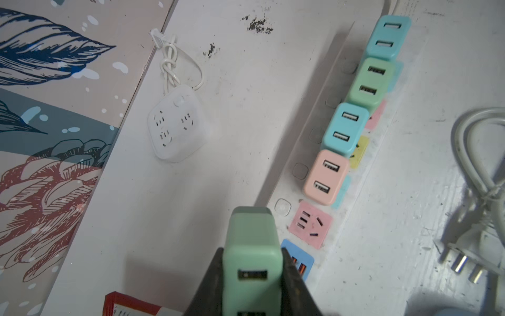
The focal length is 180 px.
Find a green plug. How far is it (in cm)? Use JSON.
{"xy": [251, 255], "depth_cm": 7.4}
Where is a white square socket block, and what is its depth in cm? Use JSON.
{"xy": [177, 123], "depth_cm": 27.1}
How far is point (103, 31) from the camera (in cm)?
33.1
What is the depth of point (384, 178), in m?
0.196
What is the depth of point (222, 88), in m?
0.296
